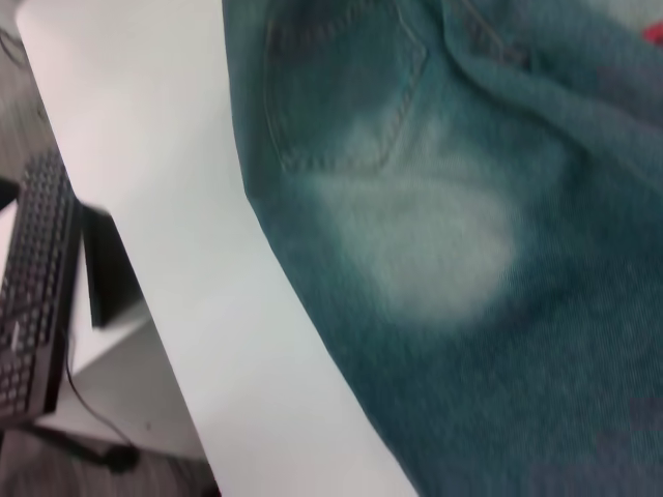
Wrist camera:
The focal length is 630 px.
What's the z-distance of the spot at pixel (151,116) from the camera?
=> 51.4 cm
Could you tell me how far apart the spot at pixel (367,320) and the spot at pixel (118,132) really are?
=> 31.8 cm
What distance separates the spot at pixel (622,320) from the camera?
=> 26.1 cm
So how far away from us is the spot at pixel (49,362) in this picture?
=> 77.2 cm
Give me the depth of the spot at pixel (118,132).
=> 52.9 cm
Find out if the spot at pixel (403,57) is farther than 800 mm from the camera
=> nope
